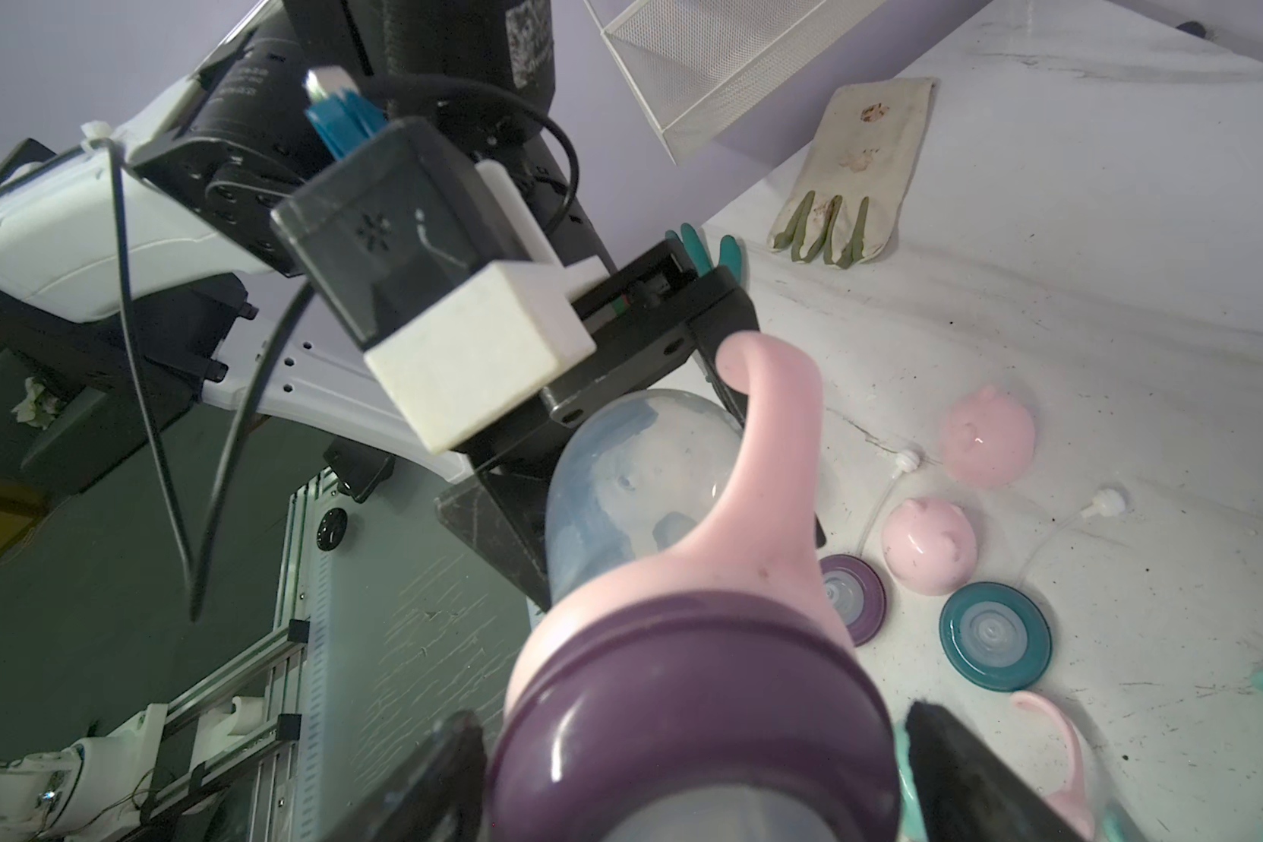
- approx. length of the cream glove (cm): 23.6
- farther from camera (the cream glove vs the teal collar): cream glove
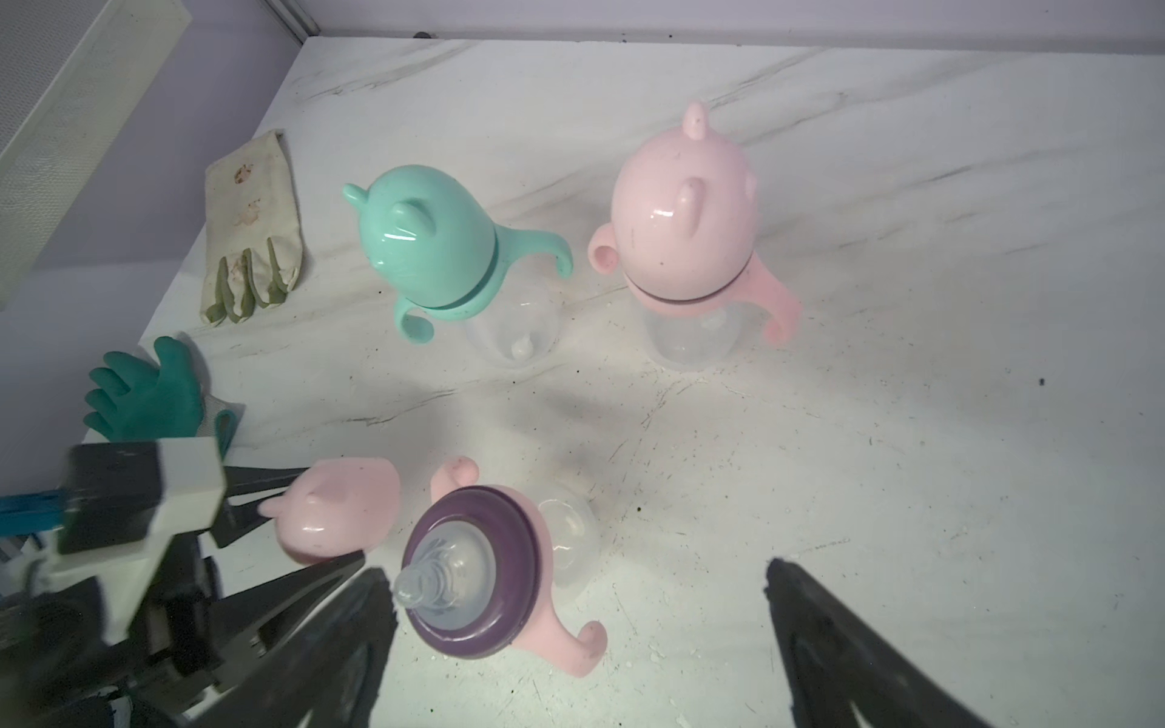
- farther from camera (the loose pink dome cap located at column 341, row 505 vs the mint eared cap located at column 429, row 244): loose pink dome cap
